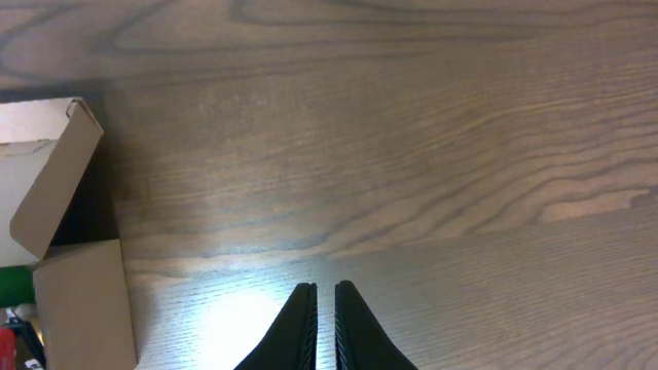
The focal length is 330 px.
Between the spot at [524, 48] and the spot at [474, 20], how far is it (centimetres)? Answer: 6.0 cm
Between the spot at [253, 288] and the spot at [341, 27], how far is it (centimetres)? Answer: 27.9 cm
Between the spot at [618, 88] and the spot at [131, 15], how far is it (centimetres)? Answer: 50.3 cm
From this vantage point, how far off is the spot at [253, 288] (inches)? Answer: 13.4 in
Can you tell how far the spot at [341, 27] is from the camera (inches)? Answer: 13.1 in
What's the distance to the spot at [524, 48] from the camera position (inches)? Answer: 13.4 in
